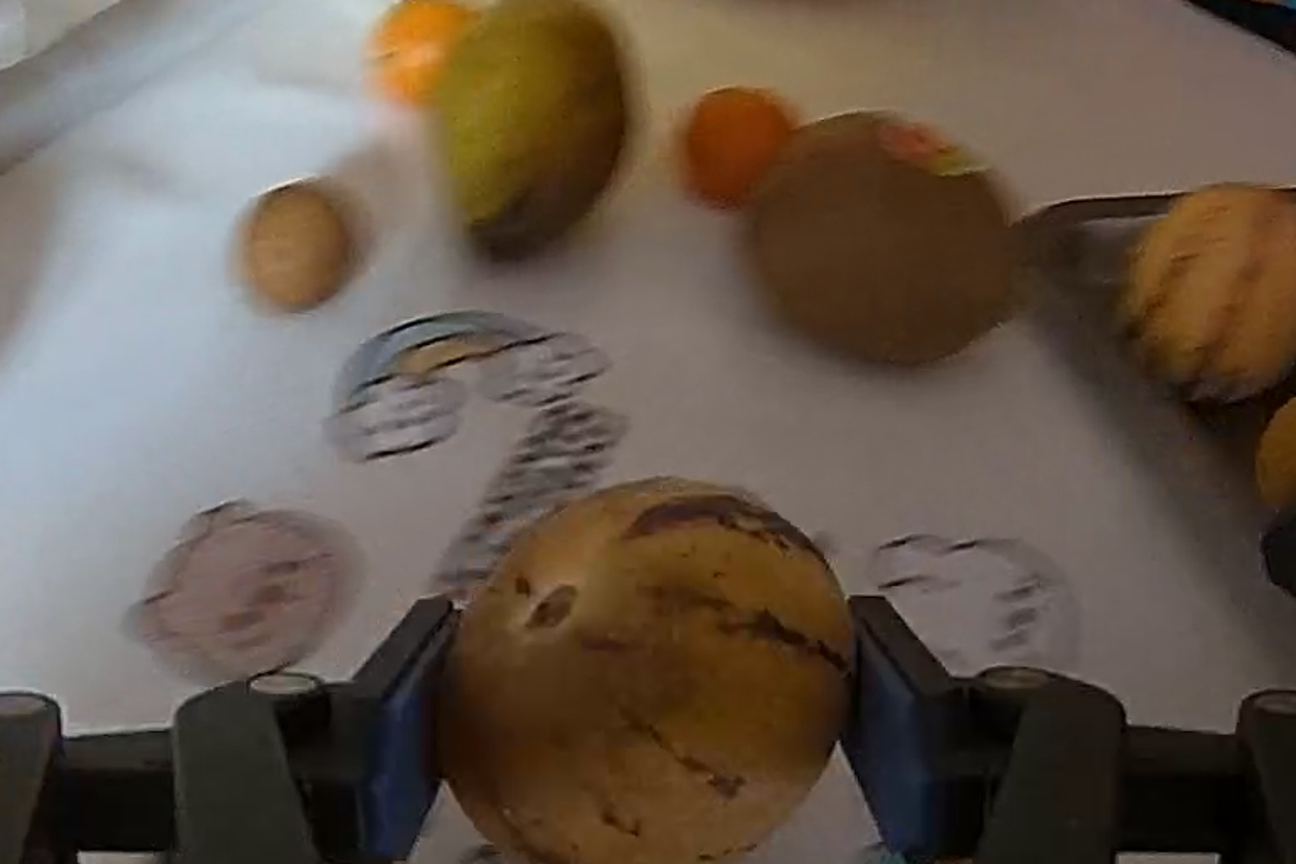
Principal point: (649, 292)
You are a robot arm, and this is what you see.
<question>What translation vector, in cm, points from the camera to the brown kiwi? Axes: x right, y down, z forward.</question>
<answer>4.8, -1.9, 26.0</answer>
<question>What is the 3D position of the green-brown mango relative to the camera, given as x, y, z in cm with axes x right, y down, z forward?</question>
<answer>-2.4, -4.6, 27.6</answer>
